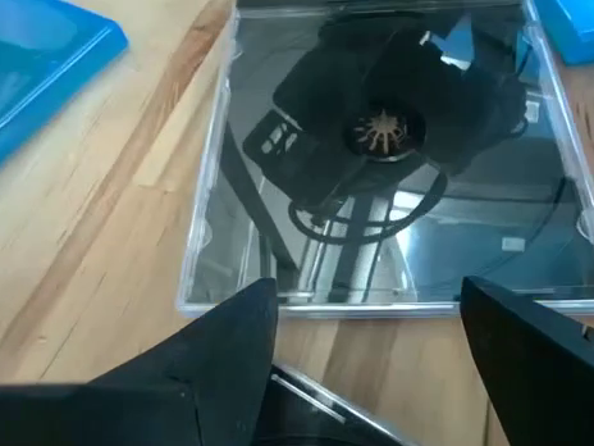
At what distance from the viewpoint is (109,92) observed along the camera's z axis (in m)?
0.182

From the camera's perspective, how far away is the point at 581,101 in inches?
5.73

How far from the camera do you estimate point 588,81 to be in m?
0.150

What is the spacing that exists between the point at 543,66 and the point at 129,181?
163 millimetres

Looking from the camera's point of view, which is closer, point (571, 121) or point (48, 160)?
point (571, 121)

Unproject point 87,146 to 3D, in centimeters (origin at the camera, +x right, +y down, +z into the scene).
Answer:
(-8.1, -3.0, 16.9)

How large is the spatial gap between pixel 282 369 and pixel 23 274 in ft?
0.308

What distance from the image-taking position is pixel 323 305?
120 mm

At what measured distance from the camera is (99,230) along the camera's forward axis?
0.489 feet

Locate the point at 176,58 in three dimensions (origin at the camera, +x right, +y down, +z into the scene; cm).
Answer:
(-5.3, -7.3, 18.7)

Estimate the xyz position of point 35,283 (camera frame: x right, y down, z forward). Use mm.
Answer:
(-84, 20, 142)

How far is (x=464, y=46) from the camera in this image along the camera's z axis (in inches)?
6.27

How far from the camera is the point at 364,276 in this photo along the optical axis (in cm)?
12.3

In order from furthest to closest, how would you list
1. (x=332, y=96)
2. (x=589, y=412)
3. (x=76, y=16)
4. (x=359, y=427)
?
1. (x=76, y=16)
2. (x=332, y=96)
3. (x=359, y=427)
4. (x=589, y=412)

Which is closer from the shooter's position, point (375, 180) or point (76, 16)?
point (375, 180)

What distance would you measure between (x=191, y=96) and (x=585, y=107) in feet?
0.504

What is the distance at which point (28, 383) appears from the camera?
128mm

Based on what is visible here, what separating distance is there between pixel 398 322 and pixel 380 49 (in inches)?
4.30

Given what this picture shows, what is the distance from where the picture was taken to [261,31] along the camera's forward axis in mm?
179

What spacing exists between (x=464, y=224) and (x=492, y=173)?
22mm

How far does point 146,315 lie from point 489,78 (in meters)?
0.146

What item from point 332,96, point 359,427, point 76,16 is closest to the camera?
point 359,427

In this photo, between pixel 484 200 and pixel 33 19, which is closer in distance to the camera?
pixel 484 200
